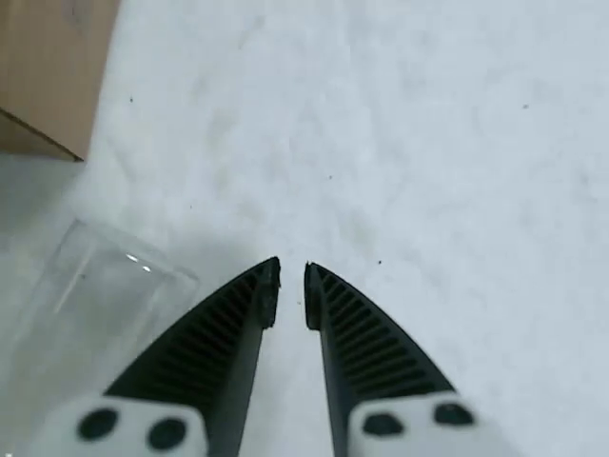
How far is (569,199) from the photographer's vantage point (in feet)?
0.585

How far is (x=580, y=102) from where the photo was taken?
18.2cm

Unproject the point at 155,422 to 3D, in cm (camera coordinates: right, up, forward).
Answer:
(-2.7, -3.3, 7.3)

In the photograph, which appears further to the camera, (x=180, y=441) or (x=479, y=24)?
(x=479, y=24)

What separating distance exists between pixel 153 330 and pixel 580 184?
181 mm

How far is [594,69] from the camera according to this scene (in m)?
0.183

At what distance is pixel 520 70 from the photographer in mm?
180

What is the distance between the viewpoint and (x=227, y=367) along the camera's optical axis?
0.094 meters

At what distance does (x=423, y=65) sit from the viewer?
0.579ft

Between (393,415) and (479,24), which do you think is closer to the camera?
(393,415)

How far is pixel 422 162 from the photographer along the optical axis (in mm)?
175

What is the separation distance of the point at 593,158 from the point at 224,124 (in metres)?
0.154

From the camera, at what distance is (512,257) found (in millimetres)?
174

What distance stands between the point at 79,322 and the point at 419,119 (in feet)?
0.499

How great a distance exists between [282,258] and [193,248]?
0.034 m

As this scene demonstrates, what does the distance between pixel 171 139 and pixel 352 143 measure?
72 mm

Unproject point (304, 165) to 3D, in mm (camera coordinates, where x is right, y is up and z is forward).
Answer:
(-4, 26, 172)

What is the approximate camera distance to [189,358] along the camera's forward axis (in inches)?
3.71

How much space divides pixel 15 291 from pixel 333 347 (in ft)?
0.411

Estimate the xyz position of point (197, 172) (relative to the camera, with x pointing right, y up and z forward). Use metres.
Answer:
(-0.046, 0.022, 0.168)

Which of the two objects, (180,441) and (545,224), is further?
(545,224)
